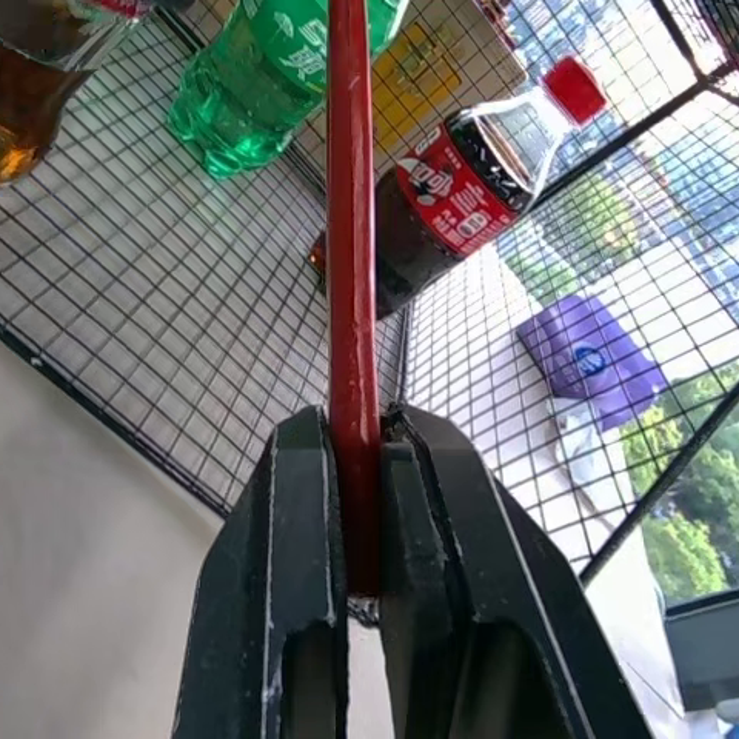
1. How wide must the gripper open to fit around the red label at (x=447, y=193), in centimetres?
Something like 2.9 cm.
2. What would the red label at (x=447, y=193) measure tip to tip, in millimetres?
Roughly 57 mm.
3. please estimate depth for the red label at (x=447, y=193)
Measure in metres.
Estimated at 0.279 m.
